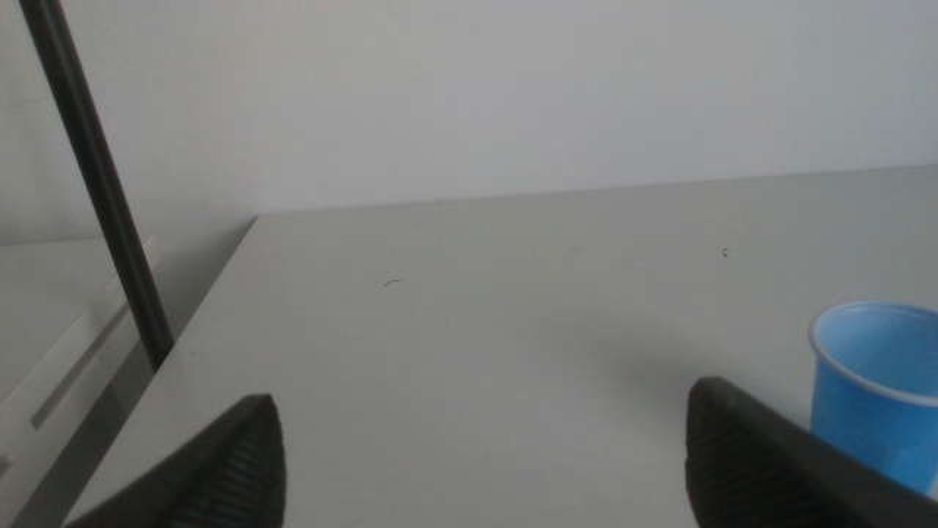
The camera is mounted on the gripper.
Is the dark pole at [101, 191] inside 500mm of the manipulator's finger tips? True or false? true
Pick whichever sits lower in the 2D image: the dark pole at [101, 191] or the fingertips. the fingertips
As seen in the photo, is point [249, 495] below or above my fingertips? below
